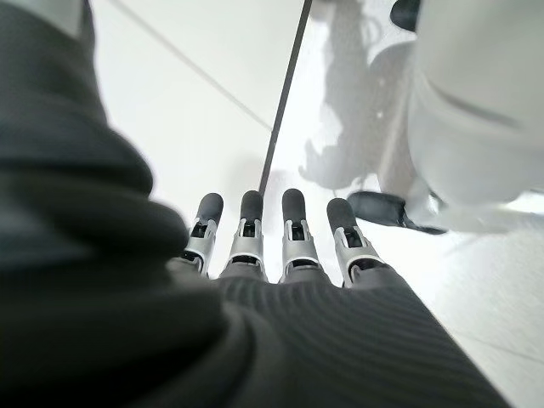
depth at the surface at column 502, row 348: 39.6 cm.
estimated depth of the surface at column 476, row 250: 42.2 cm.
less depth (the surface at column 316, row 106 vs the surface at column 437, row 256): The surface at column 437, row 256.
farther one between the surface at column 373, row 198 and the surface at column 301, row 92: The surface at column 301, row 92.
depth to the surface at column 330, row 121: 52.5 cm.
